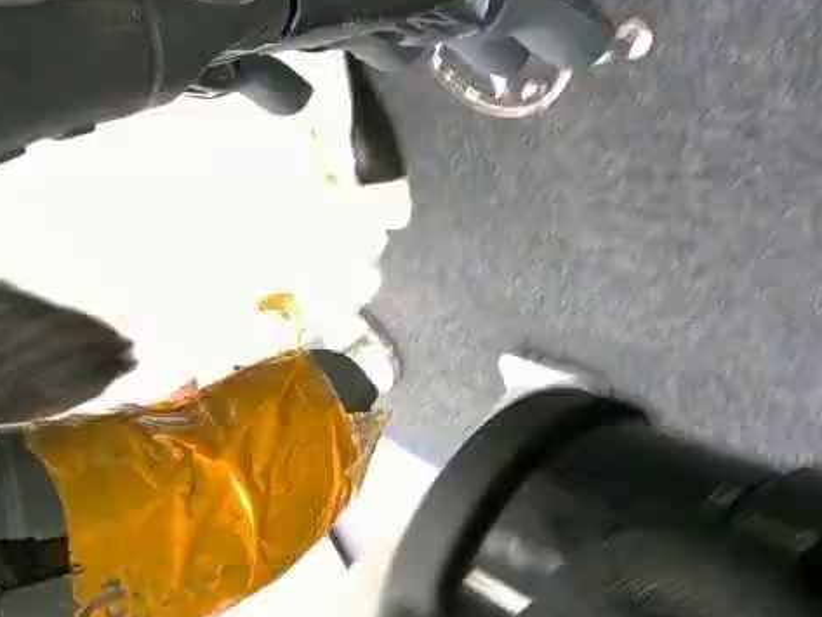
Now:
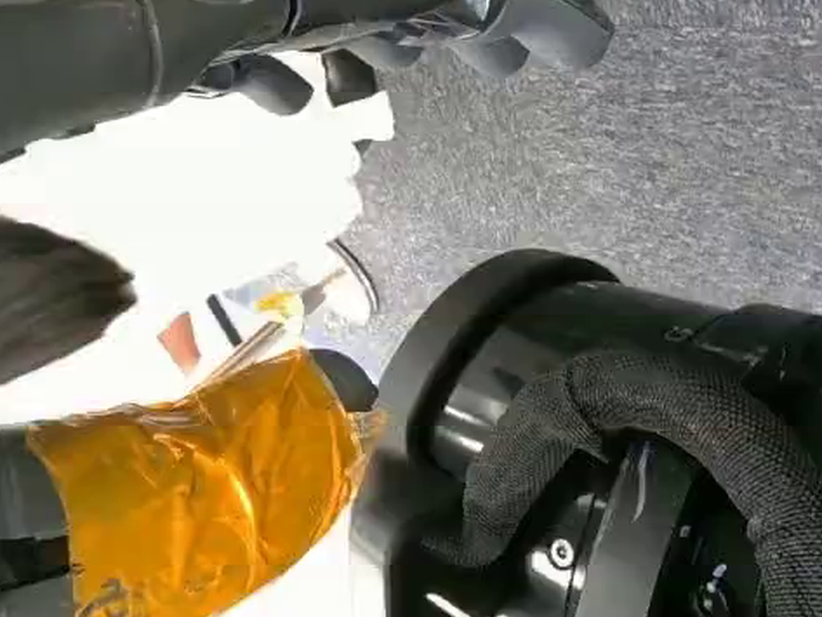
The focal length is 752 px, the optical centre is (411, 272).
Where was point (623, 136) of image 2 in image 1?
[651, 213]
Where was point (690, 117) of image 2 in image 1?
[719, 196]
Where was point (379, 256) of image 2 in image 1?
[404, 324]
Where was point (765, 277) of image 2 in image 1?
[799, 360]
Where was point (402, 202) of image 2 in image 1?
[427, 271]
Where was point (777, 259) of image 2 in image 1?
[811, 344]
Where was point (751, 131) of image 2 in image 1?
[782, 211]
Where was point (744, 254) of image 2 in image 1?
[778, 336]
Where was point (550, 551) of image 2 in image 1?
out of view
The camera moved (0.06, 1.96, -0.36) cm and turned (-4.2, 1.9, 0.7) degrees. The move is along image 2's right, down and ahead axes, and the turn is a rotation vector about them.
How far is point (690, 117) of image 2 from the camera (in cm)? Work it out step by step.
Same point in image 1: (719, 196)
Lens distortion: small
Without the rotation = (719, 196) rotated by (4.2, -1.9, -0.7) degrees = (692, 138)
Shift in y = 138 - 117 = 21 px
Pixels from centre = 138 - 272 = -134 px
Depth = (focal length × move down - pixels from centre × move ahead) / shift = (752 × 1.96 - (-134) × (-0.36)) / 21 = (1473.92 - 48.24) / 21 = 1425.68 / 21 = 67.9 cm
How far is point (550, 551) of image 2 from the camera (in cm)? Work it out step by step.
Same point in image 1: out of view, so can't triangulate
Estimated depth ≈ 13.8 cm
